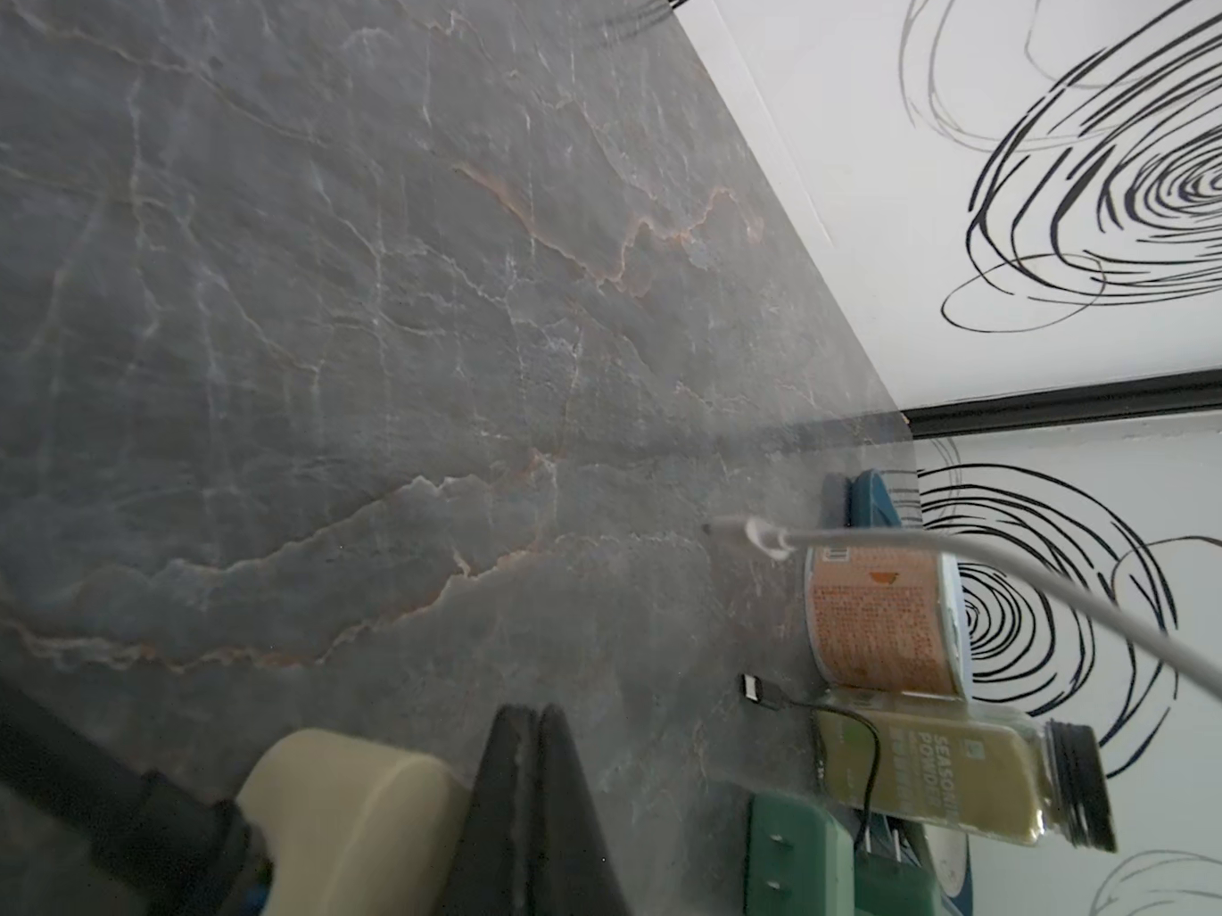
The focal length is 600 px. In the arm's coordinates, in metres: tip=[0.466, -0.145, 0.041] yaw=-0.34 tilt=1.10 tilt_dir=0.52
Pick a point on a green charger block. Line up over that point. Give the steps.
Green charger block: at (801, 843)
Spot straight below the gripper: (396, 698)
Gap right in the image ≈ 0.169 m
Gap up in the image ≈ -0.067 m
Image right, in the arm's axes = (cos(yaw), sin(yaw)) = (cos(-0.34), sin(-0.34)) = (0.943, -0.333)
Image up, in the arm's axes = (-sin(yaw), cos(yaw)) = (0.333, 0.943)
Move = gap right · image right + gap up · image up = 0.169 · (0.943, -0.333) + (-0.067) · (0.333, 0.943) = (0.137, -0.119) m
Goal = tip + move = (0.466, -0.145) + (0.137, -0.119) = (0.603, -0.264) m
Distance to move = √(0.137² + (-0.119)²) = 0.181 m
Lined up already (within 0.02 m)? 0.181 ≥ 0.02, so no
